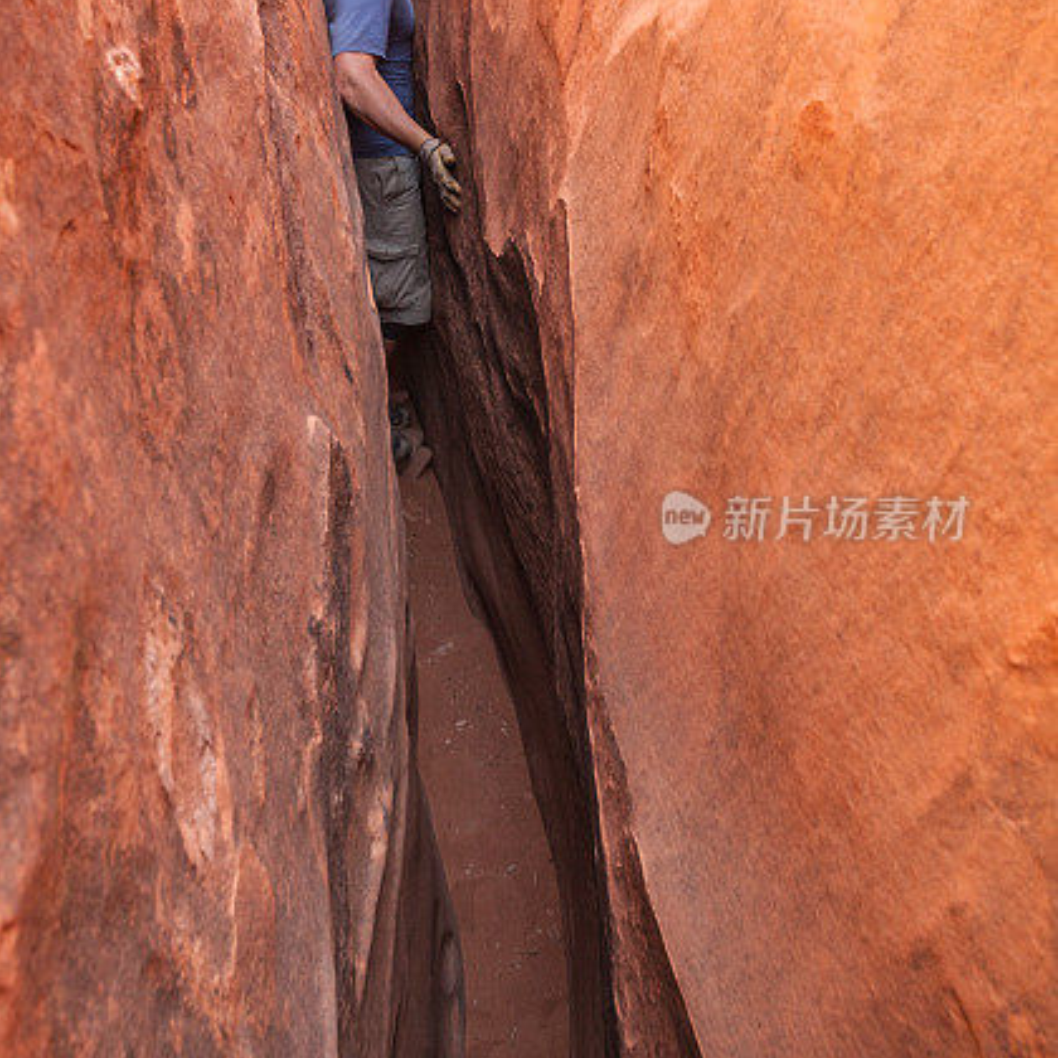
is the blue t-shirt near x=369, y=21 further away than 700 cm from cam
Nope

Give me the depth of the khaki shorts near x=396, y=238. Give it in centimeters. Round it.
358 cm

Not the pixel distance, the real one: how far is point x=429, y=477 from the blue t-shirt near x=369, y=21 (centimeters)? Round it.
134 cm

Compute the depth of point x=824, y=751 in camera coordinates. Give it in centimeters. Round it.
156 cm

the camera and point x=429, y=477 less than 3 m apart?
Nope

